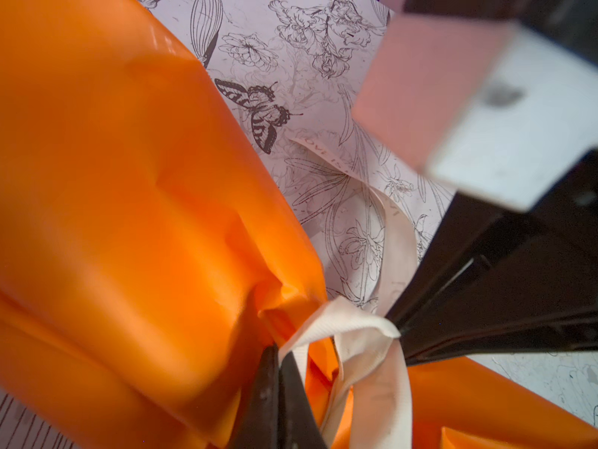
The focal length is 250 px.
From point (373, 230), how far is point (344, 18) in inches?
12.71

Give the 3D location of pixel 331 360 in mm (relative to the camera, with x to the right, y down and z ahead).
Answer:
(12, 51, 103)

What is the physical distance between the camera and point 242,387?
87mm

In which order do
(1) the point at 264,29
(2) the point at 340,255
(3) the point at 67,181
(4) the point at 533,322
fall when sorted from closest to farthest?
(3) the point at 67,181 < (4) the point at 533,322 < (2) the point at 340,255 < (1) the point at 264,29

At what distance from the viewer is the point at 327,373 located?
0.104 metres

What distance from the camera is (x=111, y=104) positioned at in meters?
0.067

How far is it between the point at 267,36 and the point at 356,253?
258 millimetres

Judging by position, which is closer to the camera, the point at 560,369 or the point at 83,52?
the point at 83,52

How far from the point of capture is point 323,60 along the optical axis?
0.306 m

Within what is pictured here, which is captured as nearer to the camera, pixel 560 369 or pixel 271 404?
pixel 271 404

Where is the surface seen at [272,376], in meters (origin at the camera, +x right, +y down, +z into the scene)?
(-0.008, 0.043, 0.076)

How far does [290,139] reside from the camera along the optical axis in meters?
0.233

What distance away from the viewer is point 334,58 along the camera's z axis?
31.4 cm

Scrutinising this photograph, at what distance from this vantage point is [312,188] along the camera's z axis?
21.7 cm

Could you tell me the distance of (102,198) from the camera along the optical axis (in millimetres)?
63

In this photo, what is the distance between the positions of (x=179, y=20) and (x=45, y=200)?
0.288 meters

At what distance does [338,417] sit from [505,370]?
6.92 inches

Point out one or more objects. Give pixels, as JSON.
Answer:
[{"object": "cream ribbon", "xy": [359, 334]}]
